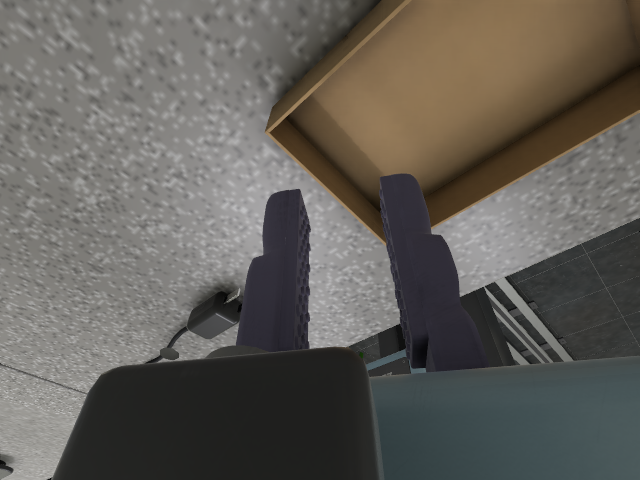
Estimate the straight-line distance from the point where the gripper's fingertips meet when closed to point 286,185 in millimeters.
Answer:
80

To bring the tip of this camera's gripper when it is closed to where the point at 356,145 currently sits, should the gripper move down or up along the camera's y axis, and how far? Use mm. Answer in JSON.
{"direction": "up", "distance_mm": 36}

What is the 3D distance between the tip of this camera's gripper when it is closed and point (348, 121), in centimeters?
6.9

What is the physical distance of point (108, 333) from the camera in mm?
301

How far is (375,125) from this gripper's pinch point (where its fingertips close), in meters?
0.07

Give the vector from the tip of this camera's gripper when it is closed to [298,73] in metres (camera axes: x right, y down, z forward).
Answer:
(-0.005, -0.062, 0.037)

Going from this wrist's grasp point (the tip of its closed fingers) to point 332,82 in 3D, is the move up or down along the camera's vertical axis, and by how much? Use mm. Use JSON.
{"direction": "up", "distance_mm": 58}

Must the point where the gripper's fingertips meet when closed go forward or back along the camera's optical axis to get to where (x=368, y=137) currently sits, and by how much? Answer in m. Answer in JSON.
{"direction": "forward", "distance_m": 0.055}

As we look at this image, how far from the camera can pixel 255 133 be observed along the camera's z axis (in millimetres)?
175

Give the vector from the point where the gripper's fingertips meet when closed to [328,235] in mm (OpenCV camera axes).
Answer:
(10, 9, 101)

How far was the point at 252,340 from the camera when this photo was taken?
3.07 inches

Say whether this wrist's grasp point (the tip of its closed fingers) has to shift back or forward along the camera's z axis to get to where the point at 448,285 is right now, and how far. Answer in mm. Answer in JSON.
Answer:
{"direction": "back", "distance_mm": 39}

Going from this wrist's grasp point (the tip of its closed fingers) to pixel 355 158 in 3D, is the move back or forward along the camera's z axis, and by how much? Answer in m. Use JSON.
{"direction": "forward", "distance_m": 0.063}

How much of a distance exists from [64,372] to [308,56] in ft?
1.25

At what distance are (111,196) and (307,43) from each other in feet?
0.46

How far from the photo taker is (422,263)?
0.274 ft

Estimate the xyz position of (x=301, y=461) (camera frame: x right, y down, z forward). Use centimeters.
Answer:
(-0.2, 1.9, 3.0)

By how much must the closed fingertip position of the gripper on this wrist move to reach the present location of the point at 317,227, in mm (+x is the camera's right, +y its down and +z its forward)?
(3, 4, 97)

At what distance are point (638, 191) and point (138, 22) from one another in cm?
25.9

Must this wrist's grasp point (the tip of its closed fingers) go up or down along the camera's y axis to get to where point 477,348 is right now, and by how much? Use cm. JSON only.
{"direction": "down", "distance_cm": 3.2}
